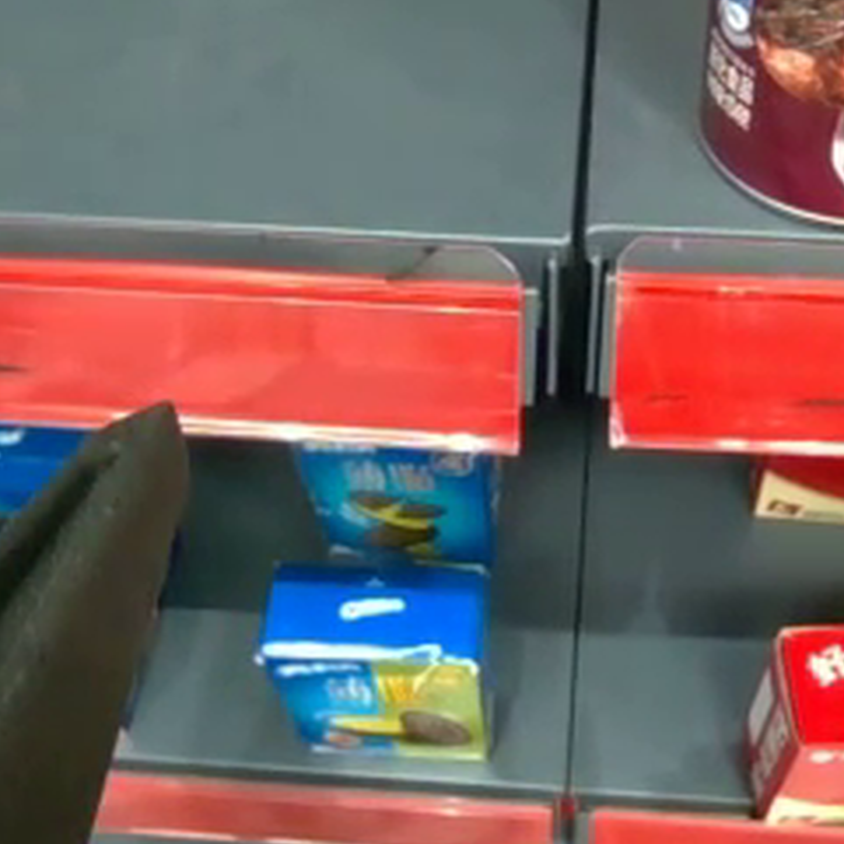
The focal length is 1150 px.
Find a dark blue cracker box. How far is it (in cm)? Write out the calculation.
Pixel: (369, 646)
Edges: (260, 659), (481, 664)
Size in pixels = √((481 - 260)² + (664 - 659)²) = 221 px
True size ≈ 9.3 cm
Depth = focal length · true size / size in pixels = 1150 · 9.3 / 221 = 48.4 cm
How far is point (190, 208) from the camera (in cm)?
24.5
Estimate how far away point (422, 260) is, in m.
0.24
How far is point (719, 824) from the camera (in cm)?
55.5
